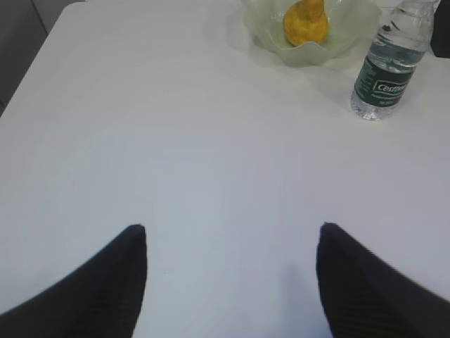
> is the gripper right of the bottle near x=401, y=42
no
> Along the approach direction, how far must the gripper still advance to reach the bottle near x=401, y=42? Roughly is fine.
30 cm
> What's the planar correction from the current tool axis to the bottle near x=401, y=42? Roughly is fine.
right by 19 cm, then up by 5 cm
